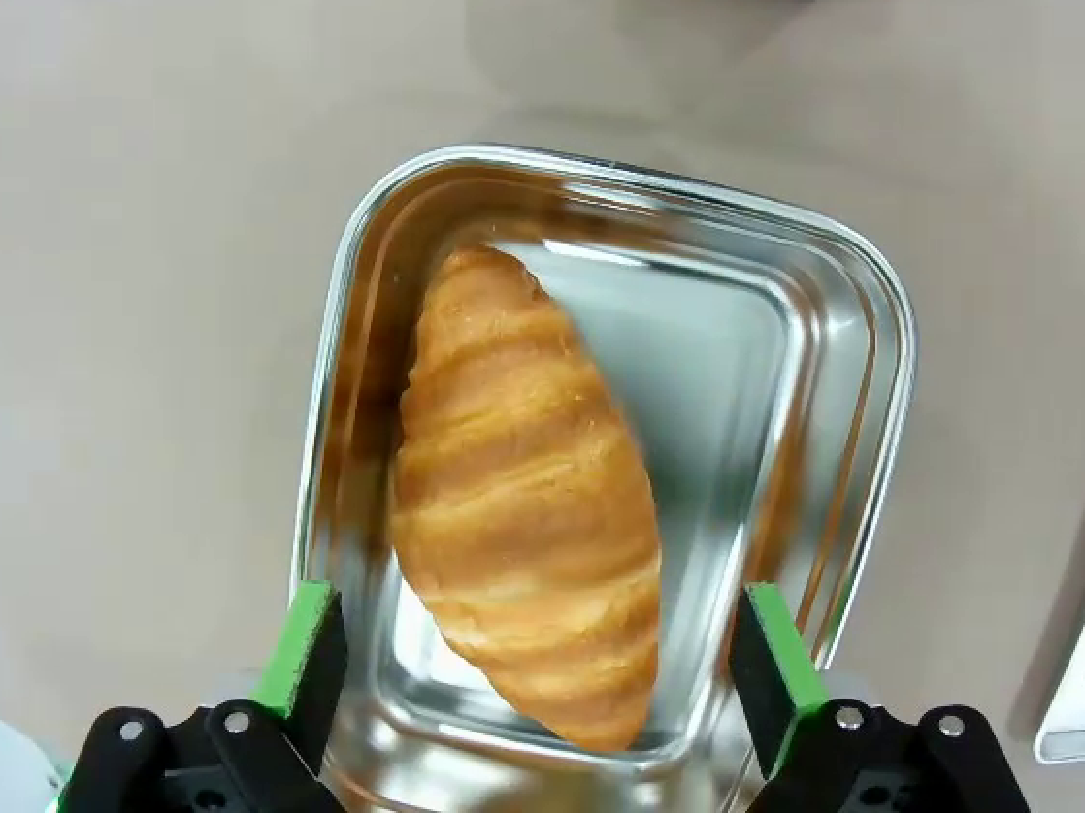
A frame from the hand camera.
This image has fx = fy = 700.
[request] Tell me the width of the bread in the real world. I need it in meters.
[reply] 0.065 m
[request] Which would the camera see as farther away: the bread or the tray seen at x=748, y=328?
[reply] the tray
